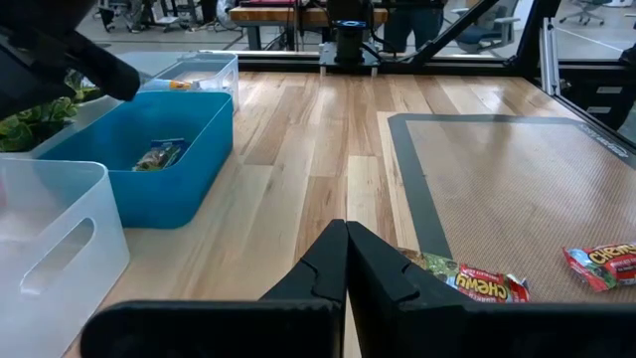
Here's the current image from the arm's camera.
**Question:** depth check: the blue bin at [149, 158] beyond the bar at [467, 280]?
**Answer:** Yep

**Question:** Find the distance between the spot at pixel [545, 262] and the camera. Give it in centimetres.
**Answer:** About 27.0 centimetres

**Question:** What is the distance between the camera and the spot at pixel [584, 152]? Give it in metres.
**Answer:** About 0.421 metres

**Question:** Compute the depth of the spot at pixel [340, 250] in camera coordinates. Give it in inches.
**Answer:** About 3.1 inches

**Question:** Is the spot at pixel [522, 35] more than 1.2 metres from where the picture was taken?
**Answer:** Nope

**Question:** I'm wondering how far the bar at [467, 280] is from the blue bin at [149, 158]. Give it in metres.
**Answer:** About 0.357 metres

